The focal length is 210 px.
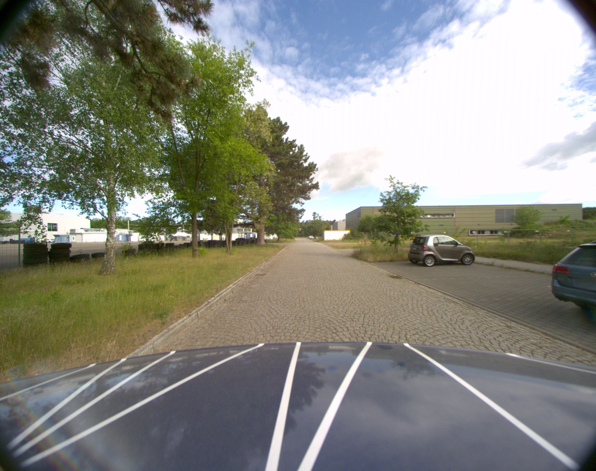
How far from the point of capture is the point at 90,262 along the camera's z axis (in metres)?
10.6

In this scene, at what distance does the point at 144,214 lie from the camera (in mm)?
13229

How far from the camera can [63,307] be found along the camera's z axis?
3.84 m

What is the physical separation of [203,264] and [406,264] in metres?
11.3

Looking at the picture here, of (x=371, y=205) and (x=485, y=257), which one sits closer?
(x=485, y=257)

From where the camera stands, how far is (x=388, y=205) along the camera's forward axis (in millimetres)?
14900

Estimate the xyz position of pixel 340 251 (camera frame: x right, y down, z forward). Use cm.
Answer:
(422, 144, 2126)

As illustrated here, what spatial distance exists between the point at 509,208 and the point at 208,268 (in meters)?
88.9

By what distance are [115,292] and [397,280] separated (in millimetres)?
9078

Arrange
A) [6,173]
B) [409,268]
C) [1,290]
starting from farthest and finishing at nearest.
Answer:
[409,268] > [6,173] > [1,290]

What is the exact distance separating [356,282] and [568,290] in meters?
4.81

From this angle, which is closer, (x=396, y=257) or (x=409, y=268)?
(x=409, y=268)

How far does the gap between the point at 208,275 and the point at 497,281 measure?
1042cm

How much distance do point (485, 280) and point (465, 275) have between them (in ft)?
3.18

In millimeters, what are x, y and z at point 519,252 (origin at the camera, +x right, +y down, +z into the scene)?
(11985, 775, 11395)

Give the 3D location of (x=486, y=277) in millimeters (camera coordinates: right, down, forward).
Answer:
(7241, 1535, 8080)

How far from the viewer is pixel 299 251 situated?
21.6 m

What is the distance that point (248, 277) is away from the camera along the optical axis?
836 centimetres

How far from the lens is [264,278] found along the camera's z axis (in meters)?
8.92

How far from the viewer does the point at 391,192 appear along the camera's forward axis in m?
14.4

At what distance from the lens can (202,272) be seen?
26.9 feet

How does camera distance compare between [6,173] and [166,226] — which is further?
[166,226]

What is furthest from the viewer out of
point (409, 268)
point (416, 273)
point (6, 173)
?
point (409, 268)
